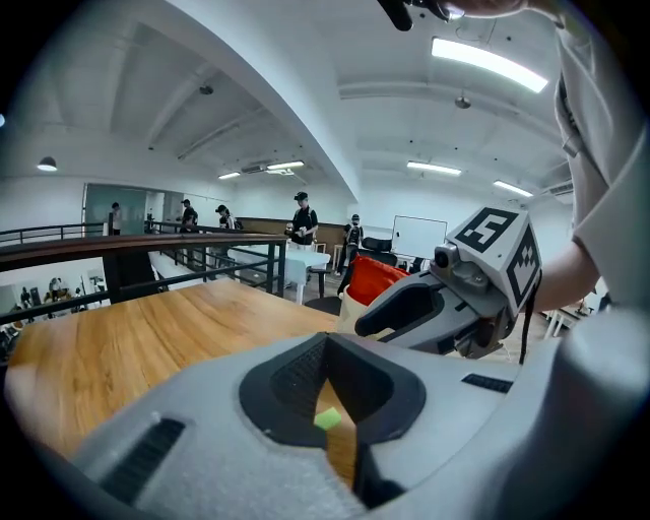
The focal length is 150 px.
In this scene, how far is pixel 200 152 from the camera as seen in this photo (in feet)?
11.765

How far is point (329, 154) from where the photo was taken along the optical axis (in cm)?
195.9

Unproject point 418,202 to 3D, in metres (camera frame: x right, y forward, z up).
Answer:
(2.835, 4.038, 1.660)

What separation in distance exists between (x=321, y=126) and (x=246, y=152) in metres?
3.696

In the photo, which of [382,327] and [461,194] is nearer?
[382,327]

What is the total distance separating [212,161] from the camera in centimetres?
433.4

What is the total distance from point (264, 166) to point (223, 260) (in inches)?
136.81

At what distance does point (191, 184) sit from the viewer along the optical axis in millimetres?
4250

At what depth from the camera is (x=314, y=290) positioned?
2865 mm

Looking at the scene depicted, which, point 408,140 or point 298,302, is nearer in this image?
point 298,302

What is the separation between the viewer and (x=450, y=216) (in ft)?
12.383

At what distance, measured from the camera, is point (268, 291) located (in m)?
1.623

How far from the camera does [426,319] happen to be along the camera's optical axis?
117mm

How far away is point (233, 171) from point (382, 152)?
5.455 m

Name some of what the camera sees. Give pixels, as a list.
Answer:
- green block (328, 416)

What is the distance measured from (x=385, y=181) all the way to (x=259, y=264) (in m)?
4.583

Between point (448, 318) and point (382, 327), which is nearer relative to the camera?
point (448, 318)

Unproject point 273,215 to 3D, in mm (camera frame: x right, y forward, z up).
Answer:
(-1950, 5666, 1629)
